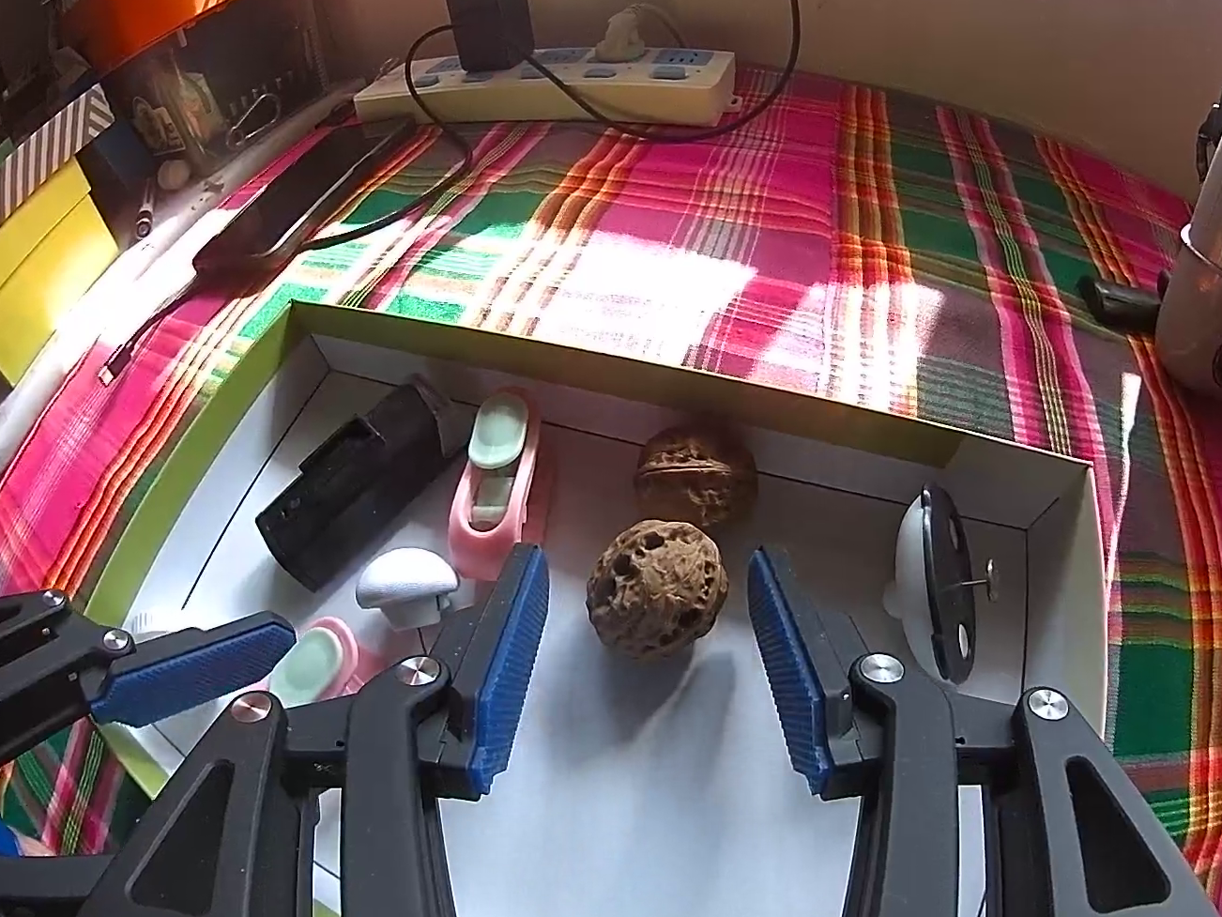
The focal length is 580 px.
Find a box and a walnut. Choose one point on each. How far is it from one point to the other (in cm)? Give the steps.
Box: at (649, 850), depth ≈ 10.0 cm
Walnut: at (659, 583), depth ≈ 11.1 cm
Offset across the image ≈ 6.2 cm
Depth offset = 11.1 - 10.0 = 1.1 cm
Distance = √(offset across the image² + depth offset²) = √(6.2² + 1.1²) = 6.3 cm
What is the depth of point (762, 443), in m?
0.144
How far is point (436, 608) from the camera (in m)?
0.126
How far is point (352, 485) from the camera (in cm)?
13.7
